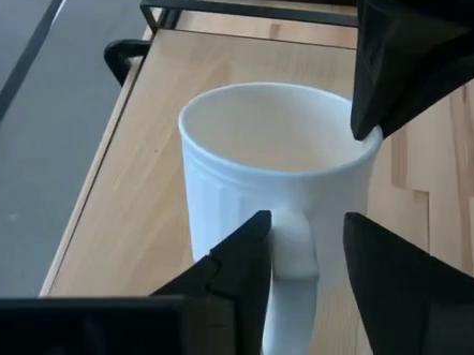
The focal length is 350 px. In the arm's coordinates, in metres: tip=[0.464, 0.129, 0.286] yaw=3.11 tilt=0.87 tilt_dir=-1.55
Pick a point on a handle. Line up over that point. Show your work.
Handle: pixel (292, 305)
Spot straight below the gripper: (309, 226)
Error right in the picture ≈ -0.006 m
Error up in the picture ≈ -0.023 m
Picture right, in the arm's axes = (cos(yaw), sin(yaw)) = (cos(3.11), sin(3.11)) = (-1.000, 0.032)
Picture up, in the arm's axes = (-sin(yaw), cos(yaw)) = (-0.032, -1.000)
Move = error right × picture right + error up × picture up = -0.006 × (-1.000, 0.032) + (-0.023) × (-0.032, -1.000) = (0.007, 0.023) m
Target = tip + move = (0.464, 0.129) + (0.007, 0.023) = (0.471, 0.152) m
Distance to move = √(0.007² + 0.023²) = 0.024 m
Lined up before the move (within 0.02 m)? 0.024 ≥ 0.02, so no
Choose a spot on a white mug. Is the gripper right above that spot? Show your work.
White mug: pixel (276, 157)
Spot straight below the gripper: (309, 226)
Error right in the picture ≈ -0.012 m
Error up in the picture ≈ 0.044 m
Picture right, in the arm's axes = (cos(yaw), sin(yaw)) = (cos(3.11), sin(3.11)) = (-1.000, 0.032)
Picture up, in the arm's axes = (-sin(yaw), cos(yaw)) = (-0.032, -1.000)
Move = error right × picture right + error up × picture up = -0.012 × (-1.000, 0.032) + 0.044 × (-0.032, -1.000) = (0.011, -0.044) m
Target = tip + move = (0.464, 0.129) + (0.011, -0.044) = (0.475, 0.085) m
Distance to move = √(0.011² + (-0.044)²) = 0.045 m
Lined up (within 0.02 m)? 0.045 ≥ 0.02, so no
